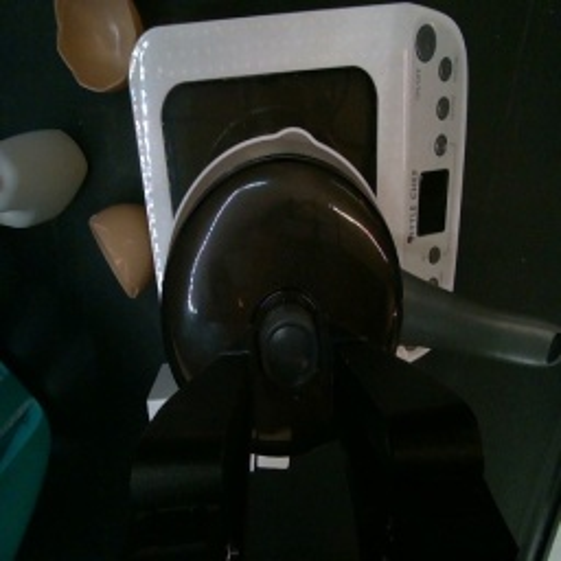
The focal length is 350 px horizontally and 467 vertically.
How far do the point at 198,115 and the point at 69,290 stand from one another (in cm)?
14.2

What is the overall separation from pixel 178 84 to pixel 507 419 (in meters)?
0.304

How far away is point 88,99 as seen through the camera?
0.211m

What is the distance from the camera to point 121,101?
211 millimetres

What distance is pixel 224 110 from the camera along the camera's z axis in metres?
0.186

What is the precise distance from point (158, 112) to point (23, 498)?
204mm

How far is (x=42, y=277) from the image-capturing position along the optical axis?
9.51 inches

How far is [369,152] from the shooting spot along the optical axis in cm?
19.2

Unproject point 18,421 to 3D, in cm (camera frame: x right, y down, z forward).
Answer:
(-18.3, 7.2, 23.6)

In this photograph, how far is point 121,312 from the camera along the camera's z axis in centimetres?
24.9

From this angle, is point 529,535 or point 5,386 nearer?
point 5,386

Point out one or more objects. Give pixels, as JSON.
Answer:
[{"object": "round knob", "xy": [285, 336]}]

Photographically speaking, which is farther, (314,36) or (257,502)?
(257,502)

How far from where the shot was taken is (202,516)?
0.226 ft

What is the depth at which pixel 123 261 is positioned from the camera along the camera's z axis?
19.8 cm

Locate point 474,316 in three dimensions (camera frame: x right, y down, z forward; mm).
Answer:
(106, 14, 188)

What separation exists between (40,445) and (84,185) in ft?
0.469

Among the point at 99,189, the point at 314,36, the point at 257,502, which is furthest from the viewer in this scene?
the point at 257,502
